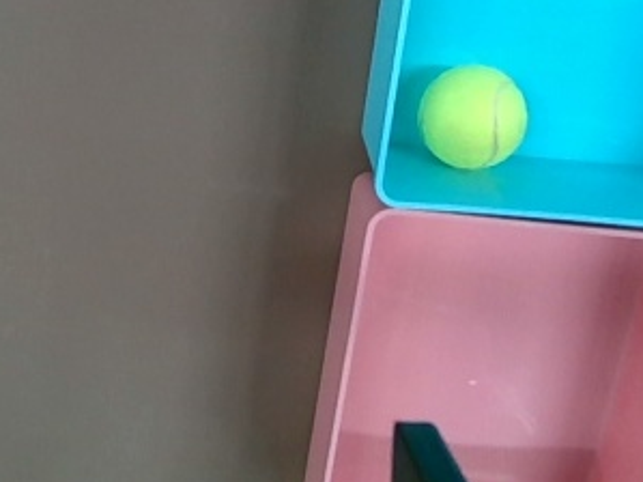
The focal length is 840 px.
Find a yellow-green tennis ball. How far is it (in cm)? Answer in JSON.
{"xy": [474, 117], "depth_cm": 50.5}
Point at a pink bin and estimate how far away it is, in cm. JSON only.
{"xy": [570, 353], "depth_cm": 60.5}
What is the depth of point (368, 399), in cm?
61.4
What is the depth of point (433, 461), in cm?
13.0
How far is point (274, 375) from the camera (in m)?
0.612
